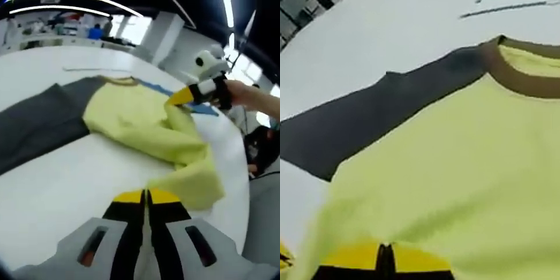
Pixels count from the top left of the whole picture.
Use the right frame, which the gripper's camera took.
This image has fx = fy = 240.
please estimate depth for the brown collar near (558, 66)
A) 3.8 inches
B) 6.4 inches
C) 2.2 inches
B)
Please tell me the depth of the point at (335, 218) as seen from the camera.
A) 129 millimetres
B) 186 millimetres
B)
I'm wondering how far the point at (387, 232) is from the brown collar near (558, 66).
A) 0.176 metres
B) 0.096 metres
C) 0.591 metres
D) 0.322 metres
A)
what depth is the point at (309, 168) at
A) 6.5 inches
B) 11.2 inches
B)
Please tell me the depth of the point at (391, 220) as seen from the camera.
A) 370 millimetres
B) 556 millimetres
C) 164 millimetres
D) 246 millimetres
C)
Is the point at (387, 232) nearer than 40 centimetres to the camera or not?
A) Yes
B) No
A)
